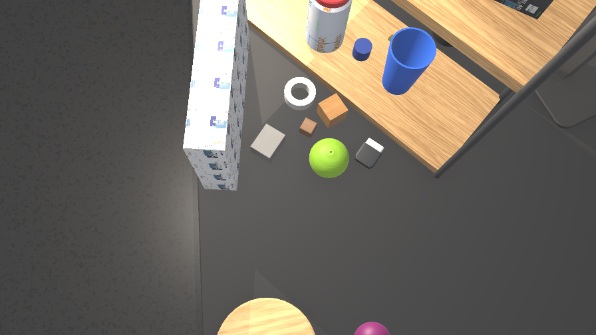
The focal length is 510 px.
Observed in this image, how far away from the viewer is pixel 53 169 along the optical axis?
170.9cm

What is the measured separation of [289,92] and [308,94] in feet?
0.12

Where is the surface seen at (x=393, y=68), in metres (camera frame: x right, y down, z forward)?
(0.149, -0.155, 0.800)

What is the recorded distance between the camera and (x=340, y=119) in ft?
2.87

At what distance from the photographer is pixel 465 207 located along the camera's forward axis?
84.9cm

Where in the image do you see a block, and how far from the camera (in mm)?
(268, 143), 837 mm

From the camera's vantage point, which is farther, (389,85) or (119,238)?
(119,238)

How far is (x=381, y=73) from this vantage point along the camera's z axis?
89.7 cm

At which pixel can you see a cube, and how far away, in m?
[332,110], 0.852 m

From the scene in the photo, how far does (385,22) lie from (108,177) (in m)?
1.15

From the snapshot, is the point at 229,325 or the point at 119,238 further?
the point at 119,238

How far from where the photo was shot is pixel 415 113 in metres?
0.88

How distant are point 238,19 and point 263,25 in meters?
0.20

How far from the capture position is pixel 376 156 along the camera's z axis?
0.86m

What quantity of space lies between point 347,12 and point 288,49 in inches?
5.63

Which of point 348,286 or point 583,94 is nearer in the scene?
point 348,286

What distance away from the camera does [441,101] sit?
88.5 cm

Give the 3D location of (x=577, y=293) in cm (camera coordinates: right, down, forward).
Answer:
(44.4, 20.0, 81.4)

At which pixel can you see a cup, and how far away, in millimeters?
(409, 54), 850 millimeters

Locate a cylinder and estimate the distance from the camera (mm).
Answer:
(362, 49), 879 mm

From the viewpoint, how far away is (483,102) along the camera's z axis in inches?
34.93
